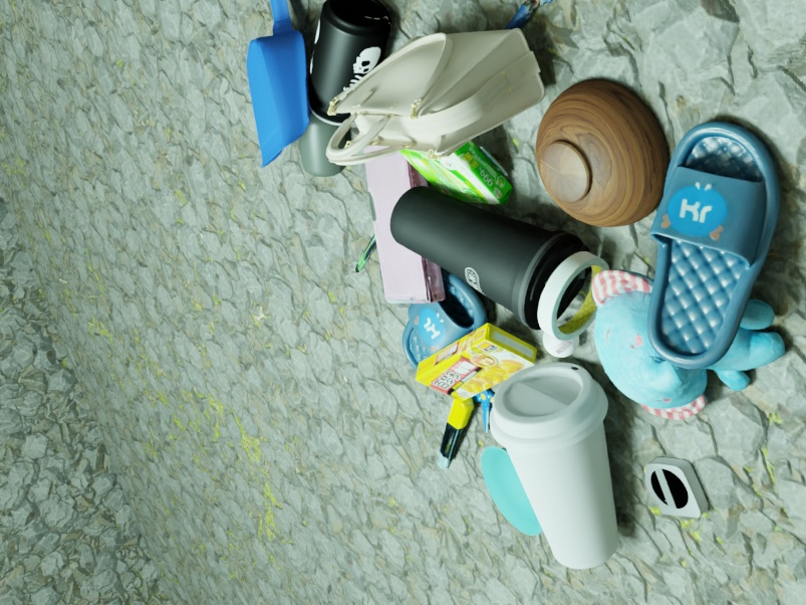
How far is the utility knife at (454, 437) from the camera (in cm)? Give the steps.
Edge pixels: (466, 399), (443, 468)
Actual span across the view ≈ 10.0 cm
Span in pixels = √((466 - 443)² + (468 - 399)²) = 73 px
Focal length ≈ 920 px
Depth = focal length · actual span / span in pixels = 920 · 10.0 / 73 = 126.0 cm
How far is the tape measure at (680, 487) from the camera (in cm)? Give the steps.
Edge pixels: (647, 486), (702, 486)
Actual span across the view ≈ 5.9 cm
Span in pixels = 702 - 647 = 55 px
Depth = focal length · actual span / span in pixels = 920 · 5.9 / 55 = 98.7 cm
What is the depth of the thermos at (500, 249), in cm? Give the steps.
Edge pixels: (405, 192), (546, 282)
Actual span across the view ≈ 18.1 cm
Span in pixels = √((546 - 405)² + (282 - 192)²) = 167 px
Depth = focal length · actual span / span in pixels = 920 · 18.1 / 167 = 99.7 cm
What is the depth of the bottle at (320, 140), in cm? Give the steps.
Edge pixels: (310, 98), (312, 175)
Actual span across the view ≈ 10.0 cm
Span in pixels = √((312 - 310)² + (175 - 98)²) = 77 px
Depth = focal length · actual span / span in pixels = 920 · 10.0 / 77 = 119.5 cm
